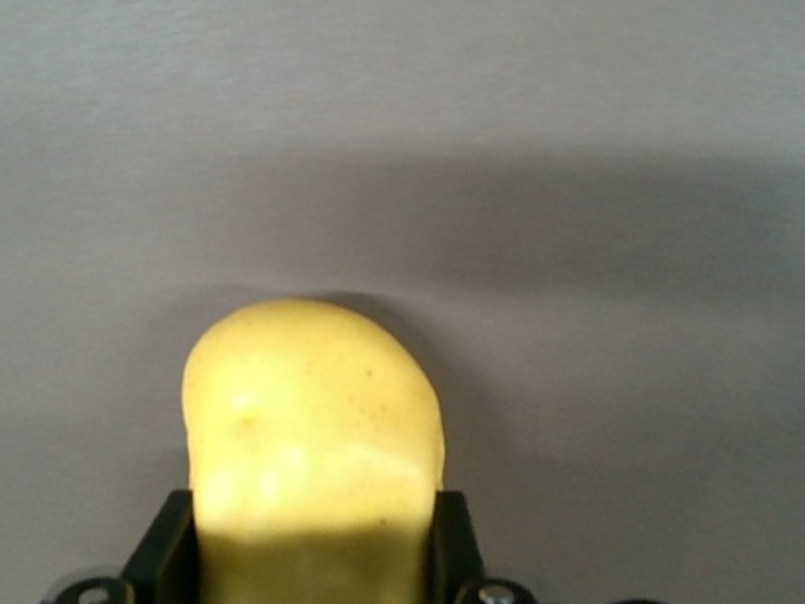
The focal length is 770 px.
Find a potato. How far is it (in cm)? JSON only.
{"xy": [311, 516], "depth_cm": 13.4}
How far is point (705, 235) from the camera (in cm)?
15.9
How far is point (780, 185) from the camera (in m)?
0.156
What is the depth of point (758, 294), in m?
0.160
